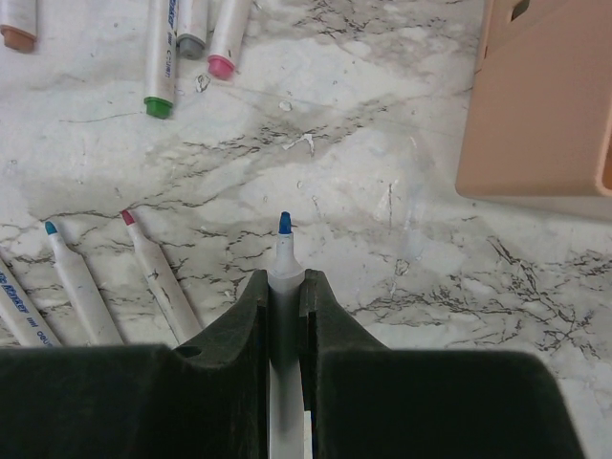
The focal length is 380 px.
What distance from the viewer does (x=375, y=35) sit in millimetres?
188

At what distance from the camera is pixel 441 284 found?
0.202 meters

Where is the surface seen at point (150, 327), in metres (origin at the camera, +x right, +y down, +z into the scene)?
(-0.079, 0.048, 0.189)

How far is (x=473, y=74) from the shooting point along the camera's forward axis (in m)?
0.195

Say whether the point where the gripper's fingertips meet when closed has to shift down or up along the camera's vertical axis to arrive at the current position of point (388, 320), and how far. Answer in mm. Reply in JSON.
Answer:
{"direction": "down", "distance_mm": 29}

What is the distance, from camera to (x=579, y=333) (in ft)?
0.697

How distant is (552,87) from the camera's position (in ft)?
0.441

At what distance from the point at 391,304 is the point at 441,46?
13.6cm

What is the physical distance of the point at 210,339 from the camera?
0.269 feet

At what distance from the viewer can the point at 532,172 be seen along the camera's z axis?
139mm

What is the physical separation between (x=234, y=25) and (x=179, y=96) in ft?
0.138

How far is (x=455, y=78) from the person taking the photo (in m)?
0.194

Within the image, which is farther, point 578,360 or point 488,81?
point 578,360

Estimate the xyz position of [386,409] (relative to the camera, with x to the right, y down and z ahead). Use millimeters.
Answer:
(7, 15, 32)

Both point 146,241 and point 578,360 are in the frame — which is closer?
point 146,241

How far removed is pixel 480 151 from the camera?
0.178m

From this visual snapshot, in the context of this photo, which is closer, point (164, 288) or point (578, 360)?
point (164, 288)

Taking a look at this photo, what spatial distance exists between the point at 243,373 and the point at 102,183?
155 millimetres

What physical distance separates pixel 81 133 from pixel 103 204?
0.115 ft

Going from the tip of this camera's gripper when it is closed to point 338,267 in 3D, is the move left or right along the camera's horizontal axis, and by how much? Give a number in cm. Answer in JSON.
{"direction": "right", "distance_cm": 2.3}

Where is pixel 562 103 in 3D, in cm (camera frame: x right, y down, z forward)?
(8.8, -4.4, 12.8)

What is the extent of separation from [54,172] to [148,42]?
76 millimetres

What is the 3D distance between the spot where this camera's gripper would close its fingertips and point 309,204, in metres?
0.054

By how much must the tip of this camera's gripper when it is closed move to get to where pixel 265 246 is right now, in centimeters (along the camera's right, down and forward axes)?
(-1.5, -1.1, 4.2)

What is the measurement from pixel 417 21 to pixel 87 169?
7.07 inches
